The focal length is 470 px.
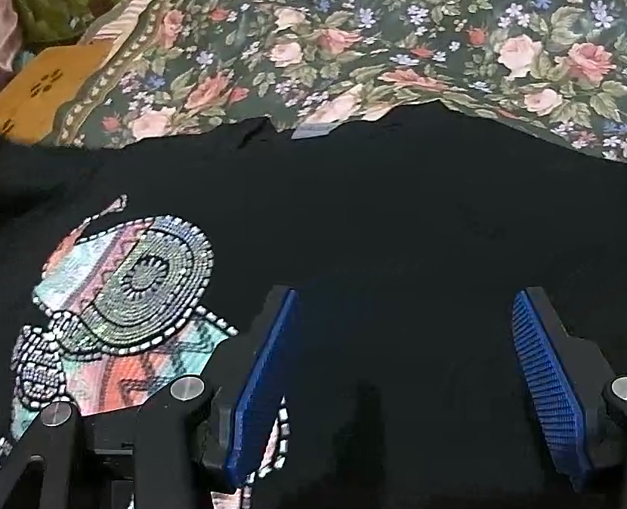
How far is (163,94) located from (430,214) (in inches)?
16.70

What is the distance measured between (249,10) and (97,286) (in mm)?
406

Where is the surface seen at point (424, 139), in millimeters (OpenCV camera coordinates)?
(61, -64, 249)

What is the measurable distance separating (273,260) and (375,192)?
61 millimetres

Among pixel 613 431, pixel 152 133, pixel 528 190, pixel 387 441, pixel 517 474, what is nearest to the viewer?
pixel 613 431

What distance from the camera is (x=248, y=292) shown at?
0.696 feet

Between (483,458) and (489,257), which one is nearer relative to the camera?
(483,458)

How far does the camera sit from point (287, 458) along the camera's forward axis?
164mm

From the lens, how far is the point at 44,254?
268 mm

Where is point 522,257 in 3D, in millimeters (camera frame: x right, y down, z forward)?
(89, 3, 187)

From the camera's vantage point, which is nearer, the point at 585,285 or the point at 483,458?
the point at 483,458

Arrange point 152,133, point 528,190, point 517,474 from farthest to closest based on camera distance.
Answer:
point 152,133, point 528,190, point 517,474

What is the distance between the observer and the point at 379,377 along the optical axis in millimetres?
174

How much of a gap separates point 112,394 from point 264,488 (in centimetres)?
8.4

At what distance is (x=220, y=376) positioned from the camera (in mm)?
89

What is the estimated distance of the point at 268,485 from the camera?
16.1 cm

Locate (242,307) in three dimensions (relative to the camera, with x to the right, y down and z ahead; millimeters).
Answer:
(-32, 24, 208)

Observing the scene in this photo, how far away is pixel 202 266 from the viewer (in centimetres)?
22.7

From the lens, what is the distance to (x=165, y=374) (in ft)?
0.628

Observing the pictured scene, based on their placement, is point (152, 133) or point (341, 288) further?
point (152, 133)

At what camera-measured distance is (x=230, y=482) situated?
71 mm

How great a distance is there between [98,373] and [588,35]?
46.2 cm

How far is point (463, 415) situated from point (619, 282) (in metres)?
0.086
